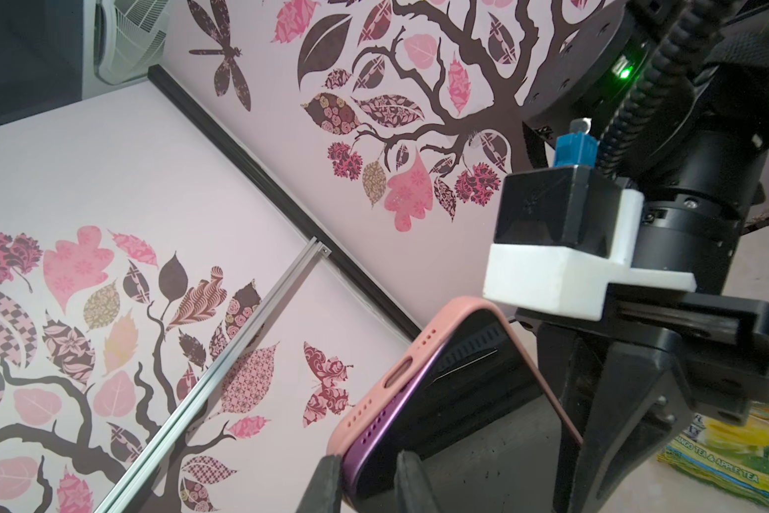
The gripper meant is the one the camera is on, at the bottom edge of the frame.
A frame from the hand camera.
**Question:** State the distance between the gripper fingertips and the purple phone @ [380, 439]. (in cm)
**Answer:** 1.3 centimetres

